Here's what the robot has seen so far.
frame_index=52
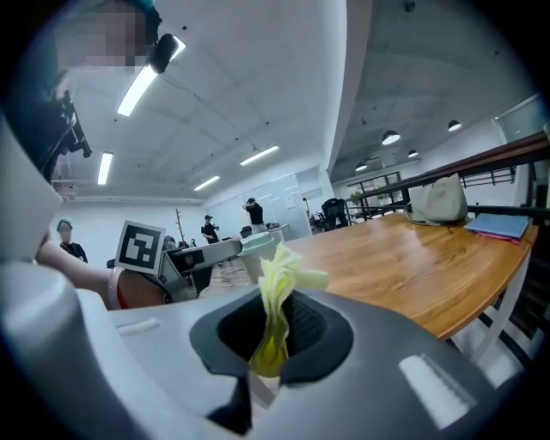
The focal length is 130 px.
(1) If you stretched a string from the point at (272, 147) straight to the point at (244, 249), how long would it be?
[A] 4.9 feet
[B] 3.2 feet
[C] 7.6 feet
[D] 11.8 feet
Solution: [D] 11.8 feet
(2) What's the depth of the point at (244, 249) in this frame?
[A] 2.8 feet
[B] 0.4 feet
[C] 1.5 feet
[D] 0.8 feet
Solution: [D] 0.8 feet
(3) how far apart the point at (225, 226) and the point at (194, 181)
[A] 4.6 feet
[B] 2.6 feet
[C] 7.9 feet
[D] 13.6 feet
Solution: [C] 7.9 feet
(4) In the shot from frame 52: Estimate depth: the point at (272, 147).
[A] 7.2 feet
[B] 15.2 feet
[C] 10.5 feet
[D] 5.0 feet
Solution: [C] 10.5 feet
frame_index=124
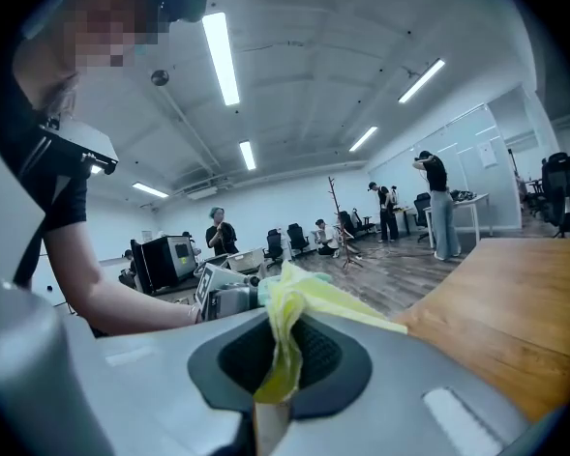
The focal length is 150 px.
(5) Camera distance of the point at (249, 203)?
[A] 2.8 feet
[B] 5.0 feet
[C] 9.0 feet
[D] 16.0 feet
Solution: [D] 16.0 feet
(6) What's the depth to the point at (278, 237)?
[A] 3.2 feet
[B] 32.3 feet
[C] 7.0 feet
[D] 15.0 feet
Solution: [D] 15.0 feet
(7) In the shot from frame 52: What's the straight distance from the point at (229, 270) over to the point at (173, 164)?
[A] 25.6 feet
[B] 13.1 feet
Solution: [B] 13.1 feet
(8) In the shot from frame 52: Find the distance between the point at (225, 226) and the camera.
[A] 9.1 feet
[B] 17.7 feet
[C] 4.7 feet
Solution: [B] 17.7 feet
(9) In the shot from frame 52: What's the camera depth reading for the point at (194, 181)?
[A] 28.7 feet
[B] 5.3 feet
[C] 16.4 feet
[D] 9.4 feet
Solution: [C] 16.4 feet
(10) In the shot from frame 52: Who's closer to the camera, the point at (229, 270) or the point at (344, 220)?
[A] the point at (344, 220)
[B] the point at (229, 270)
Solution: [A] the point at (344, 220)
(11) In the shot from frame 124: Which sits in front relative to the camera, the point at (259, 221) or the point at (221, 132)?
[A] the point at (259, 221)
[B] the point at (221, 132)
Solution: [B] the point at (221, 132)
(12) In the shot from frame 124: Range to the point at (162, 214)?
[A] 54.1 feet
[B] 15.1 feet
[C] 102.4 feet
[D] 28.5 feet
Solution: [B] 15.1 feet
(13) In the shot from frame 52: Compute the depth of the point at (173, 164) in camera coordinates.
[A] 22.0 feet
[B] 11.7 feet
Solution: [B] 11.7 feet
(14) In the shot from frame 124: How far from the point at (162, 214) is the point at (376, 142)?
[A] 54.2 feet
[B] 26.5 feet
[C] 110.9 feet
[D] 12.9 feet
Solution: [B] 26.5 feet
